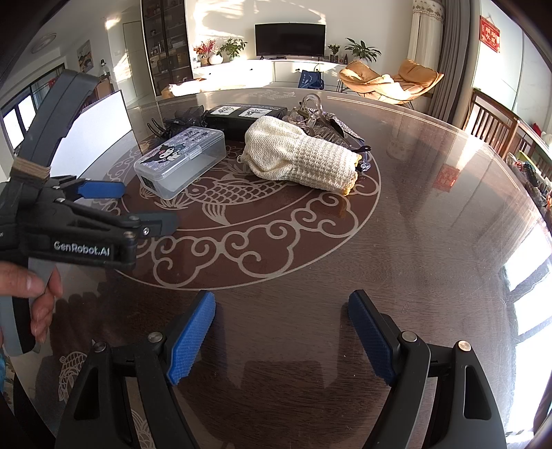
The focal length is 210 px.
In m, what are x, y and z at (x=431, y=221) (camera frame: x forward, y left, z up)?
(0.160, -0.140, 0.014)

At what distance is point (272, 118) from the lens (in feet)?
0.586

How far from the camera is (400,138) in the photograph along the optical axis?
0.266 m

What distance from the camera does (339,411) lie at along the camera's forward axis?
0.264 feet

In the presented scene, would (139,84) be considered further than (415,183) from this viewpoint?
Yes

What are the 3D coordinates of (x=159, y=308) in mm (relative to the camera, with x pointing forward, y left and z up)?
(117, 78, -47)

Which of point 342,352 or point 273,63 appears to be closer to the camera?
point 342,352

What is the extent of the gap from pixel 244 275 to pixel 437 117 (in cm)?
274.0

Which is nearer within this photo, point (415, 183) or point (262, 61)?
point (415, 183)

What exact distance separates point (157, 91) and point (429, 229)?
390.5 centimetres

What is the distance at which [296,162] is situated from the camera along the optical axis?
0.164m

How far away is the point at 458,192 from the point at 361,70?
201.7 centimetres

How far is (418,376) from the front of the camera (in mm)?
47

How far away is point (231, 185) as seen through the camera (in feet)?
0.618

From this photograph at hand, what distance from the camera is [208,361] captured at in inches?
3.91

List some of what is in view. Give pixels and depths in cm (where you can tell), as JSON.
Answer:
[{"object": "white panel", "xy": [93, 131]}, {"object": "round table", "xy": [431, 224], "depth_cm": 15.8}, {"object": "cloth", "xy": [300, 155], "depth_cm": 16.3}, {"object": "plastic box", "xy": [183, 158], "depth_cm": 17.1}]

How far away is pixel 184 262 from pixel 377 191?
0.578 feet

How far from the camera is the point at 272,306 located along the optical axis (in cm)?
12.1
